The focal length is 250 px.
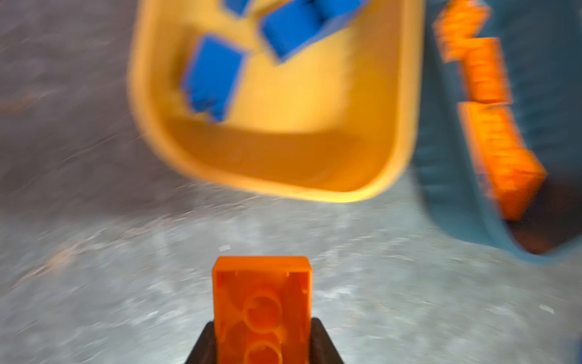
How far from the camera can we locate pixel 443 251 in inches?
10.25

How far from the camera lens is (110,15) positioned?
179 mm

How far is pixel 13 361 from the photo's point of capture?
138 mm

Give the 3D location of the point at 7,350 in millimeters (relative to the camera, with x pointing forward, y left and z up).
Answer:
(137, 177, -98)

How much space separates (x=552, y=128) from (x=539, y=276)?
14.3 cm

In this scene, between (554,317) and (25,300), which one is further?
(554,317)

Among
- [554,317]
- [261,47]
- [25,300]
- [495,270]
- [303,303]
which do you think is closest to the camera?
[303,303]

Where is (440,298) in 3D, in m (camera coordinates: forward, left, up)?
(0.253, -0.136, -0.101)

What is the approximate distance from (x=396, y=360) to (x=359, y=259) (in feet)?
0.289

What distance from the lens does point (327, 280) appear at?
0.708ft

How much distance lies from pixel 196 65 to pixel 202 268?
0.133 m

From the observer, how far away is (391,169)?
6.58 inches

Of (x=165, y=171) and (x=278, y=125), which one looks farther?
(x=278, y=125)

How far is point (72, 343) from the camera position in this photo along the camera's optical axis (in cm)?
15.0

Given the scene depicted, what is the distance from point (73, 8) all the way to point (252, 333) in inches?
9.31

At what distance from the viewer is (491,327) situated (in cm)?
27.1

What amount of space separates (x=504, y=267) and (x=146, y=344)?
0.338 metres

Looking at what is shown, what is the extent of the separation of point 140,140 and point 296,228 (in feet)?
0.443

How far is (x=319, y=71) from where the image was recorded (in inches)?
9.07

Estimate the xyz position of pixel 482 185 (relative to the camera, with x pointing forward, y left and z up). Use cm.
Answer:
(19.0, -12.8, -0.2)

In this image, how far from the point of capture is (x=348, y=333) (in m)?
0.217

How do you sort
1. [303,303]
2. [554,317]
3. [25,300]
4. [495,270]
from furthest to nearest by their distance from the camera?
[554,317] > [495,270] > [25,300] > [303,303]
